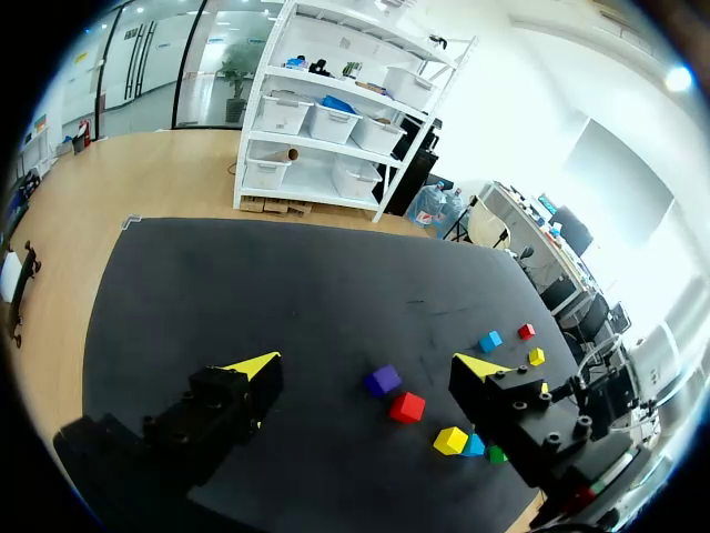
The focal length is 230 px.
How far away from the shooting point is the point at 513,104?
5.737 ft

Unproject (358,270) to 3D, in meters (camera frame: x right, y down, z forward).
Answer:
(-0.012, -0.002, 0.411)

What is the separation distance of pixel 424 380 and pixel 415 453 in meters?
0.113

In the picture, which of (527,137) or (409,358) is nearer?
(409,358)

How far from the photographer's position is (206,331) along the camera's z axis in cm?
23.1

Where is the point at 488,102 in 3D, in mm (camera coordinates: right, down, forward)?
(1304, -1789, 1738)

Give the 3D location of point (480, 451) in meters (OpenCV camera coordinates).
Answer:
(0.161, 0.252, 0.224)

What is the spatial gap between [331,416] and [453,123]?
2514 millimetres

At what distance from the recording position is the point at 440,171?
7.562 feet

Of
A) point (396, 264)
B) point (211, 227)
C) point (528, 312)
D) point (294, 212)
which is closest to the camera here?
point (211, 227)

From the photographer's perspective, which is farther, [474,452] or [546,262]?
[546,262]

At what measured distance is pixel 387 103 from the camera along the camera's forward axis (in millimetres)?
1144

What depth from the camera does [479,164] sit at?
7.561 ft

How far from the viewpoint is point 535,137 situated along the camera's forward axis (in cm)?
205.7

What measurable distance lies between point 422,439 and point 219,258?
15.25 inches

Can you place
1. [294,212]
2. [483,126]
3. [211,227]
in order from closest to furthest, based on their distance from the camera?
[211,227] → [294,212] → [483,126]

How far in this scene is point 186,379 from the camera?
0.183 m

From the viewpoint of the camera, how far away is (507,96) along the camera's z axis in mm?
1672

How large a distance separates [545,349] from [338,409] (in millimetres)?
613

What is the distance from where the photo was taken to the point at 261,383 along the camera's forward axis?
0.081 meters

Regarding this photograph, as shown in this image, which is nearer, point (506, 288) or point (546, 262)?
point (506, 288)

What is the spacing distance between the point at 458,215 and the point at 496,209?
1.329 meters

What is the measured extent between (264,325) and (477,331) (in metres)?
0.396
